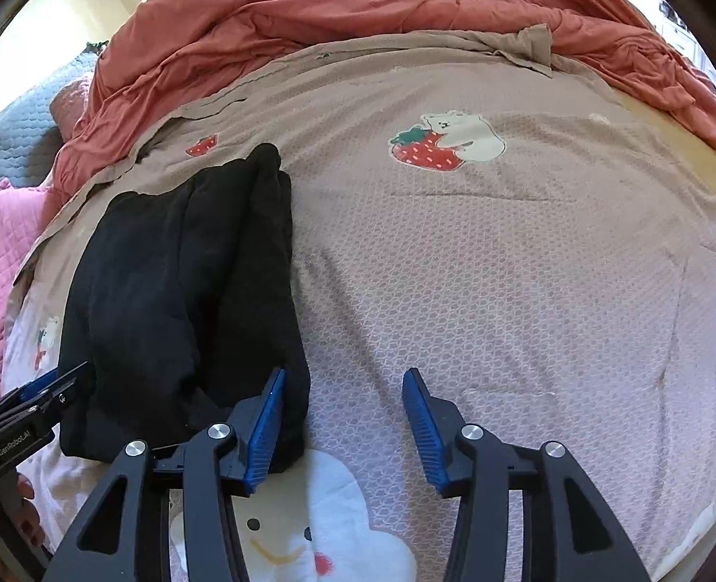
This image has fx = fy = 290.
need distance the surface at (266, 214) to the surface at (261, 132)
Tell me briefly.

18.3 cm

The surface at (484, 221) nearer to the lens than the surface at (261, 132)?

Yes

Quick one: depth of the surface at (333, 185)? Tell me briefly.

21.4 cm or so.

